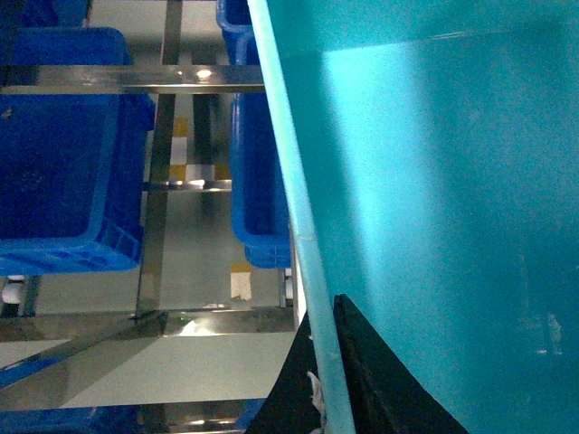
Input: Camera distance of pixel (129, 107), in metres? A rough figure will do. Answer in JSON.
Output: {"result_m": 0.52}
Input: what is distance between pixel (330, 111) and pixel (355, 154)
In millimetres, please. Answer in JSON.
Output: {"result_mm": 26}
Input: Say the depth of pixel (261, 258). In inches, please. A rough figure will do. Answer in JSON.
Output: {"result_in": 20}
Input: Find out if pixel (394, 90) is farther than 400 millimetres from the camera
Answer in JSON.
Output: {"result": false}
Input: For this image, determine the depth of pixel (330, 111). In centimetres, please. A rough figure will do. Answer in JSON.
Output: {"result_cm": 18}
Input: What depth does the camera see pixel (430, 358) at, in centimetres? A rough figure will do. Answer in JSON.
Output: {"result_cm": 16}
